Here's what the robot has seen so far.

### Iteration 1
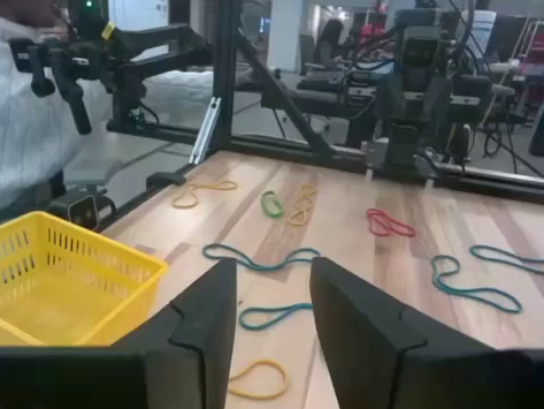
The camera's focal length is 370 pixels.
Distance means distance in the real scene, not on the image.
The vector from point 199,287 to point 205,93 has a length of 80.6 cm.

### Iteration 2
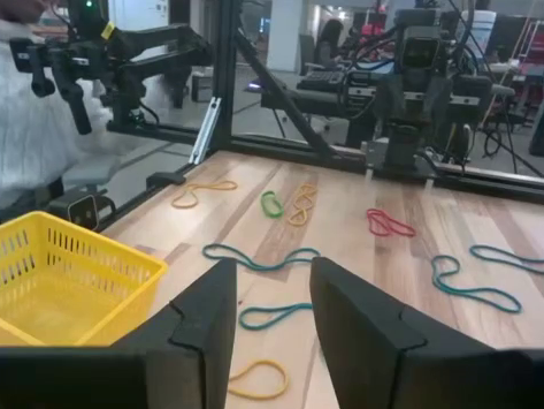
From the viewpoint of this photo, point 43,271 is 31.8 cm away.
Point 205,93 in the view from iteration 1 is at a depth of 83.1 cm.
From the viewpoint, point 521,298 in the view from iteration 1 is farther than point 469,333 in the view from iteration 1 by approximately 6.1 cm.

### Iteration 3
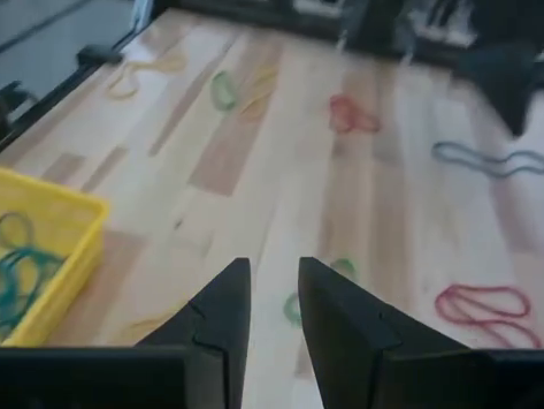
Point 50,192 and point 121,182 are 9.2 cm apart.
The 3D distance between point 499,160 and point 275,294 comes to 34.8 cm.
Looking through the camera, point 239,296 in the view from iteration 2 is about 35.9 cm away.

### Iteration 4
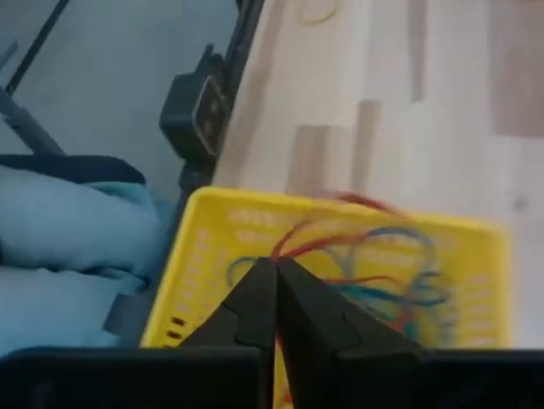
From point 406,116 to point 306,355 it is 23.5 cm.
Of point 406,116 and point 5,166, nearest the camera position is point 406,116.

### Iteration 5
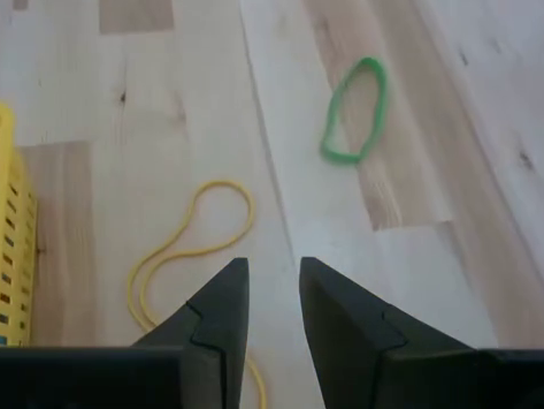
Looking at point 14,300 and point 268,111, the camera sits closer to point 14,300.
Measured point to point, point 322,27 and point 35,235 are 20.9 cm apart.
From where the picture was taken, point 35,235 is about 16.3 cm away.
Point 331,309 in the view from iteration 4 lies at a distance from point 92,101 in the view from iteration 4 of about 165.1 cm.

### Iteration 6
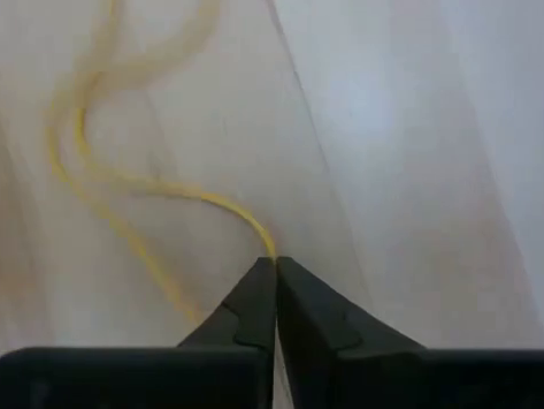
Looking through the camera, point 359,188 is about 11.0 cm away.
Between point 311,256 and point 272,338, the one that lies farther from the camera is point 311,256.
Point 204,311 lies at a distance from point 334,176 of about 5.5 cm.
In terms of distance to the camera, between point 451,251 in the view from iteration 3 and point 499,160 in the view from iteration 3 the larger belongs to point 499,160 in the view from iteration 3.
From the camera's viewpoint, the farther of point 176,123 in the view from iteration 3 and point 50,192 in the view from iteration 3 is point 176,123 in the view from iteration 3.
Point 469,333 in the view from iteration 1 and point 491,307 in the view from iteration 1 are 6.1 cm apart.
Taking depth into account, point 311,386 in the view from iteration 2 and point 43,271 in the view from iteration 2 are 25.0 cm apart.
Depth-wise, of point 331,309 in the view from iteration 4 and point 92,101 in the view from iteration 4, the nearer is point 331,309 in the view from iteration 4.
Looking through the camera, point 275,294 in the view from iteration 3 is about 29.3 cm away.
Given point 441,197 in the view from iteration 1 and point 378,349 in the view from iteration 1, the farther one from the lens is point 441,197 in the view from iteration 1.
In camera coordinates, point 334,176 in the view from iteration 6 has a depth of 10.9 cm.
